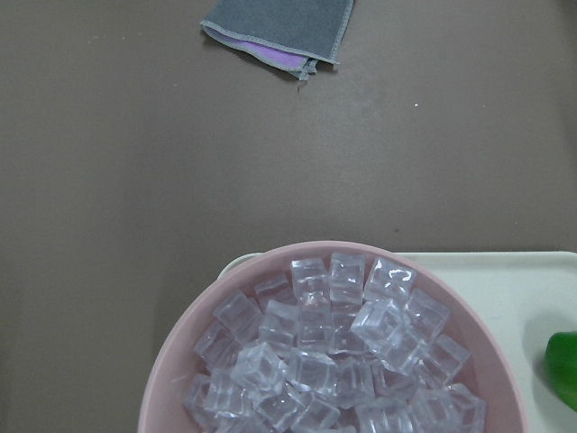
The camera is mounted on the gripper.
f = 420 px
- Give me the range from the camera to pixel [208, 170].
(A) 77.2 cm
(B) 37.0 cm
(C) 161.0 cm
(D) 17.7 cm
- (B)
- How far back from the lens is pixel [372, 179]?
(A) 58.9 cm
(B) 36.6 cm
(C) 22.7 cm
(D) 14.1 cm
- (B)
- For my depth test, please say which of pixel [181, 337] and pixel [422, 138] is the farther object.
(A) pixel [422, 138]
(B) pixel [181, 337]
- (A)
